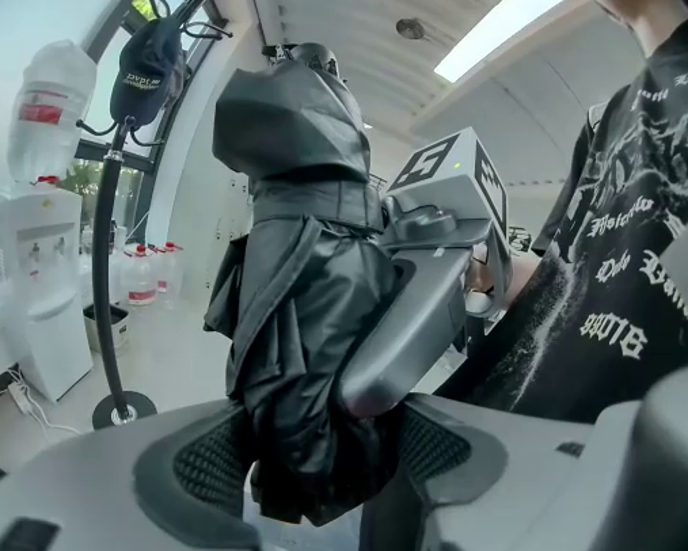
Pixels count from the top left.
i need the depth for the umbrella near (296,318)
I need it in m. Approximately 0.086 metres.
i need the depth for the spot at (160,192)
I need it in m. Approximately 1.252 metres.
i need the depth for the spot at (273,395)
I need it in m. Approximately 0.079 metres.
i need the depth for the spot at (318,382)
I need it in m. Approximately 0.082 metres.
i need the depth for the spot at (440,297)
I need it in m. Approximately 0.103 metres.
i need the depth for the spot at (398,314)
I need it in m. Approximately 0.099 metres.
